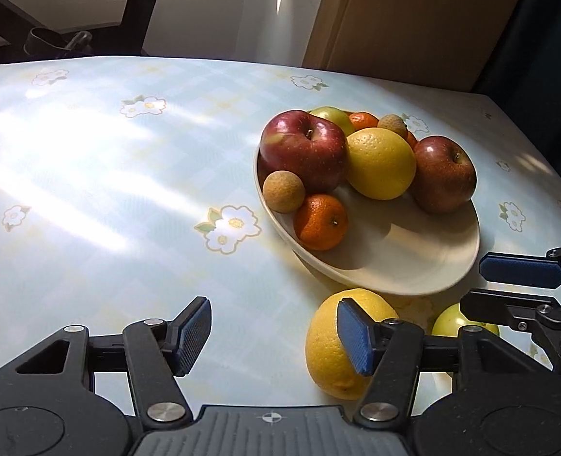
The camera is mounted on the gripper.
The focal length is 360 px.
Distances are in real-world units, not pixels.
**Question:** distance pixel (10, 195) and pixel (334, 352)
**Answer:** 25.9 centimeters

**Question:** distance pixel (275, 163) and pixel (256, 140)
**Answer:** 8.8 centimeters

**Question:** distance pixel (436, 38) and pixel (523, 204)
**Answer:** 29.6 centimeters

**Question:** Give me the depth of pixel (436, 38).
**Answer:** 47.9 centimeters

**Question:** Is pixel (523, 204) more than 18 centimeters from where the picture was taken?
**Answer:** yes

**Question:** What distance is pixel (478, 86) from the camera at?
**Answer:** 59.1 centimeters

